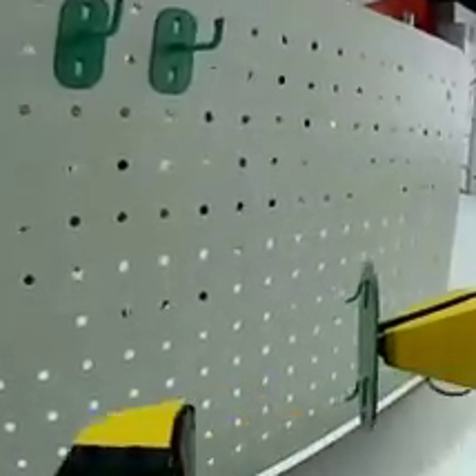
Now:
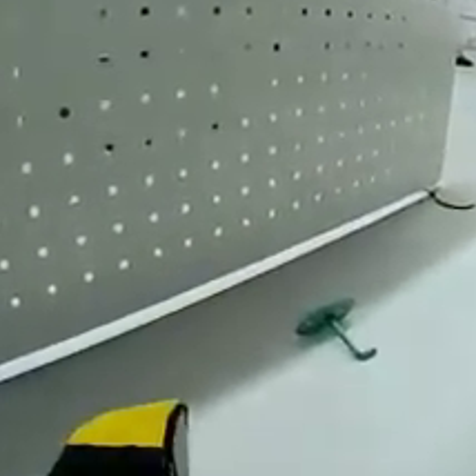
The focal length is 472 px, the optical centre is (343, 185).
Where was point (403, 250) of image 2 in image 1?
[399, 453]
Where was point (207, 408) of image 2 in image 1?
out of view
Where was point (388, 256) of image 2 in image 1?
[384, 463]
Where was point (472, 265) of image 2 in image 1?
[470, 467]
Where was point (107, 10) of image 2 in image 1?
[82, 269]
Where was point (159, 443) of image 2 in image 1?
on the gripper
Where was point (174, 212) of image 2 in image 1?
hidden
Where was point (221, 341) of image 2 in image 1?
out of view
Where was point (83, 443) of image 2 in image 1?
on the gripper
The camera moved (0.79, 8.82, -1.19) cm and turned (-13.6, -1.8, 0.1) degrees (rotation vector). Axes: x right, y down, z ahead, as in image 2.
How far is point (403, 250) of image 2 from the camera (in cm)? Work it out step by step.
Same point in image 1: (399, 453)
Lens distortion: too large to triangulate
Depth by eye ≈ 43.4 cm
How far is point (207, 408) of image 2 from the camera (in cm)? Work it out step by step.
Same point in image 1: out of view, so can't triangulate
Depth by eye ≈ 23.8 cm
